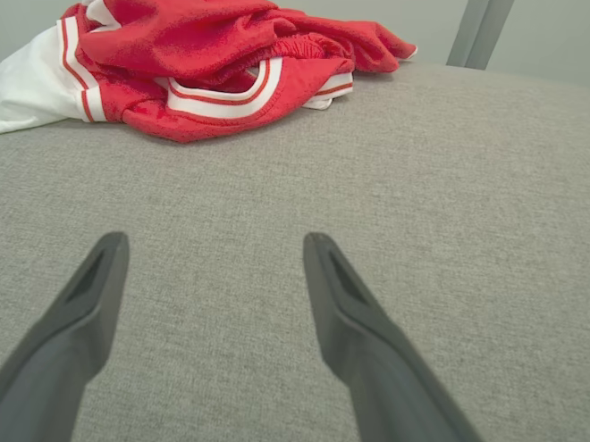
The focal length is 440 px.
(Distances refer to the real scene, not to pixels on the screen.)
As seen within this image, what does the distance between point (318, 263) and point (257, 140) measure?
22.6 centimetres

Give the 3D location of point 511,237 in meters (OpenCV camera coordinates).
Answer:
(0.117, 0.009, 0.268)

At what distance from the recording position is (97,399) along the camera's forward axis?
0.170 metres

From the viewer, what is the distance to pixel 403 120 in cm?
35.8

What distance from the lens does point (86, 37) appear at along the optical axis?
299 mm

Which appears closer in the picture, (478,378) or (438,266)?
(478,378)

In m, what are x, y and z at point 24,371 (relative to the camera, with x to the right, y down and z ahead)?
(-0.042, 0.024, 0.061)

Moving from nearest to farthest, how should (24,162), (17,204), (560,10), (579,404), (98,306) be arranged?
(98,306)
(579,404)
(17,204)
(24,162)
(560,10)

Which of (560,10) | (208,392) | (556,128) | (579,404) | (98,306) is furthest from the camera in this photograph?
(560,10)

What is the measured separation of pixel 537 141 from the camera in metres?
0.356

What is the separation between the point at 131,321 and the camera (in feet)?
0.636

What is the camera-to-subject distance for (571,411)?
0.202m

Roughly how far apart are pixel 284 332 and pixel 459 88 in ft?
1.044

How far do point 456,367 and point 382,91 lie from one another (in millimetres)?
263

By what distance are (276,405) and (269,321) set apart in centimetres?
3.8

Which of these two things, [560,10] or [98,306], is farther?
[560,10]

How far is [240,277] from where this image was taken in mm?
220

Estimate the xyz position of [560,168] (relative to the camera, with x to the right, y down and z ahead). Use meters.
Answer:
(0.175, -0.035, 0.329)

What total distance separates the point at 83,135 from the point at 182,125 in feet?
0.257

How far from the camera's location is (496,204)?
0.288 metres

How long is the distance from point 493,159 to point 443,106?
8.2cm

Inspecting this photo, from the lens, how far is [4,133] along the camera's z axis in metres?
0.292

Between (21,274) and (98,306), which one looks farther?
(21,274)
